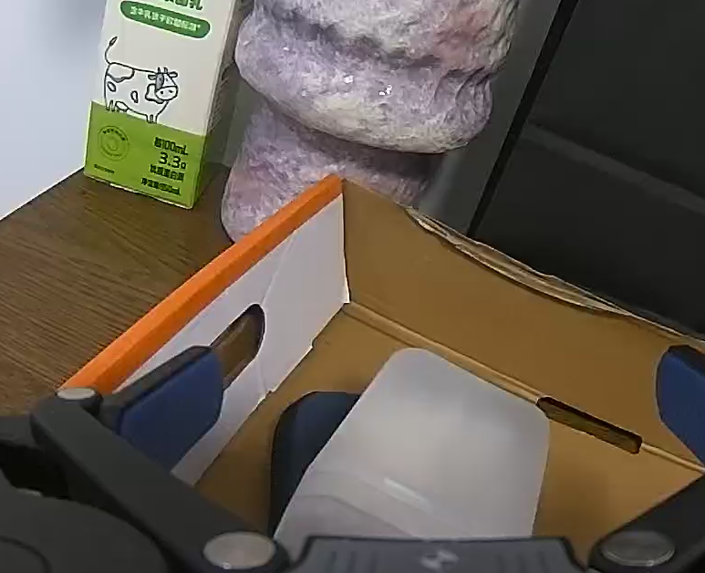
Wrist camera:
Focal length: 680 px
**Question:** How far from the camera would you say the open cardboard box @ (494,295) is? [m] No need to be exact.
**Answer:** Roughly 0.32 m

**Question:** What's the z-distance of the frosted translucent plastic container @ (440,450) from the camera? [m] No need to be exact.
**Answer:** Roughly 0.20 m

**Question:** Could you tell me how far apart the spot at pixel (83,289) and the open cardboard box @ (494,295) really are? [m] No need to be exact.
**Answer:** Roughly 0.20 m

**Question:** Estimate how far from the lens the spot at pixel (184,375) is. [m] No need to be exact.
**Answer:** Roughly 0.12 m

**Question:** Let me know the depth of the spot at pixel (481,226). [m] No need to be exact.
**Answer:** Roughly 0.31 m

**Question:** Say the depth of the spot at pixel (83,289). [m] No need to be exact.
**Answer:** Roughly 0.31 m

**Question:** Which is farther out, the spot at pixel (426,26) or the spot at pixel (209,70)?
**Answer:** The spot at pixel (209,70)

